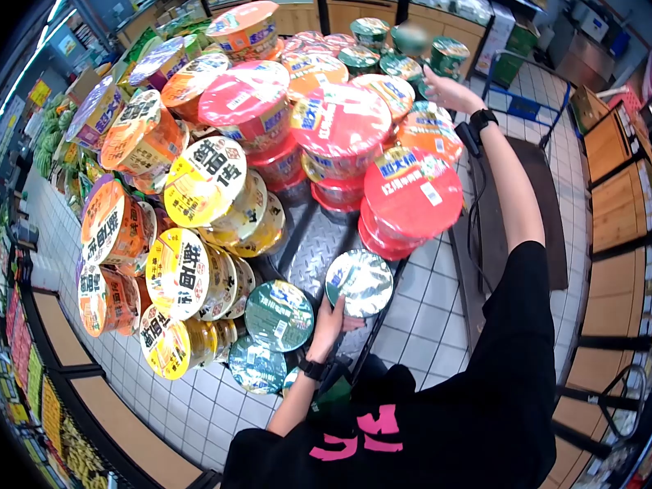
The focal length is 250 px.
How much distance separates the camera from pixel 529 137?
1.551 metres

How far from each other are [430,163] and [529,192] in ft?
0.531

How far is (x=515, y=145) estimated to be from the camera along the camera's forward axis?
1.473 metres

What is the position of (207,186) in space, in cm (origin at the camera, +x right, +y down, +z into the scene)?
(-17.2, -8.2, 32.9)

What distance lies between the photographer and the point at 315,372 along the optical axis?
43.4 cm

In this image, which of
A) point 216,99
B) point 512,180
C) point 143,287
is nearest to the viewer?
point 512,180

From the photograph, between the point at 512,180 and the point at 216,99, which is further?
the point at 216,99

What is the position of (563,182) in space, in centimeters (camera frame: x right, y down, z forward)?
(212.3, -56.2, 145.3)

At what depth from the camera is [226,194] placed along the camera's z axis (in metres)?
0.321

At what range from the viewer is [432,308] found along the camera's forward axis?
1.430m

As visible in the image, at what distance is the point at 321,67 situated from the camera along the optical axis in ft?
1.434

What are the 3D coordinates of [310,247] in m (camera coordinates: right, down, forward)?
(-0.038, 0.007, 0.625)

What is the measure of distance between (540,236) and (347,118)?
12.79 inches

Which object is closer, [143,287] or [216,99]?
[216,99]

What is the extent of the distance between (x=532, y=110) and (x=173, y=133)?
193.5 centimetres

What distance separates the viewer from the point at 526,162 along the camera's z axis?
1384 millimetres

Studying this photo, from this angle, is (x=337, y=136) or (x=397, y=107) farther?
(x=397, y=107)

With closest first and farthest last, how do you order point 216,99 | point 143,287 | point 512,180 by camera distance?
point 512,180, point 216,99, point 143,287

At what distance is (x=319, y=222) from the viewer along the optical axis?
63.6 cm

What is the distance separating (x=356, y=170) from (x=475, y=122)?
222 mm

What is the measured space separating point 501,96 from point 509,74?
0.878 feet

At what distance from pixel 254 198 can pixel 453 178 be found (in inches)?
12.74

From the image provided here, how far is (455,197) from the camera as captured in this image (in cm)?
33.1
